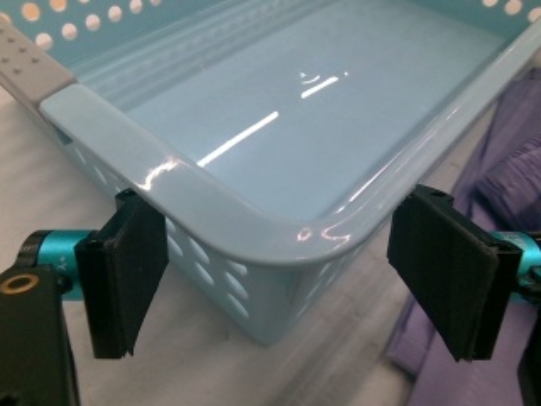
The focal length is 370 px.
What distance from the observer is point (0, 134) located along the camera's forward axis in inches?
7.12

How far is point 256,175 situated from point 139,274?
0.102m

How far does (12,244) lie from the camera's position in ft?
0.472

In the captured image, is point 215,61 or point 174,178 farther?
point 215,61

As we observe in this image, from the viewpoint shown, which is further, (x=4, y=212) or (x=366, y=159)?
(x=366, y=159)

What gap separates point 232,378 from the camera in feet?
0.397

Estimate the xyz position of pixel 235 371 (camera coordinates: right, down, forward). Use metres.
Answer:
(-0.012, 0.057, 0.123)

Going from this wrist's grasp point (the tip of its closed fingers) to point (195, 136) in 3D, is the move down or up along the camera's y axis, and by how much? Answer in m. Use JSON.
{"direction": "up", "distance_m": 0.042}

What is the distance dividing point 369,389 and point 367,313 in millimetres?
26

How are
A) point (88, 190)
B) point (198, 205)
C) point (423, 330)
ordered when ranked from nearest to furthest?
point (198, 205) < point (423, 330) < point (88, 190)

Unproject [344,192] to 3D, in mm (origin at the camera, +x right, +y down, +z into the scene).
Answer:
(34, -5, 173)

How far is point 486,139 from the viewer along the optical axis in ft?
0.664

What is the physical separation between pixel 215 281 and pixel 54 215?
9.4cm

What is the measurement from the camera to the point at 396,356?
0.423 feet

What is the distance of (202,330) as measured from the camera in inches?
5.10

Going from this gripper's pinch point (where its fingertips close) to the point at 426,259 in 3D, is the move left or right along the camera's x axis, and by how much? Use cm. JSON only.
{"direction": "right", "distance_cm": 3.5}

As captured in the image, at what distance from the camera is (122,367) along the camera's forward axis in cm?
12.0

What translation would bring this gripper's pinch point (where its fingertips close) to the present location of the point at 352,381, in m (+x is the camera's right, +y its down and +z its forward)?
(0.025, 0.052, 0.010)

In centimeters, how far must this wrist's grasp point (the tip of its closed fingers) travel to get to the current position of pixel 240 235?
4.6

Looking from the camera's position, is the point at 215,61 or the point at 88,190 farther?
the point at 215,61

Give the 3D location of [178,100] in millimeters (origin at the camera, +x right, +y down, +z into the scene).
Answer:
(-52, -57, 202)

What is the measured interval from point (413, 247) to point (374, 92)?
0.486 ft

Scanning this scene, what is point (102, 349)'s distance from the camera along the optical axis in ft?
0.236

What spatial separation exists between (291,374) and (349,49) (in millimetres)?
205

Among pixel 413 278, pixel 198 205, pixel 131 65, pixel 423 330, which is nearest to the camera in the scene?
pixel 198 205

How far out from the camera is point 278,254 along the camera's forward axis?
0.067 metres

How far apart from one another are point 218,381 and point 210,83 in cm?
16.0
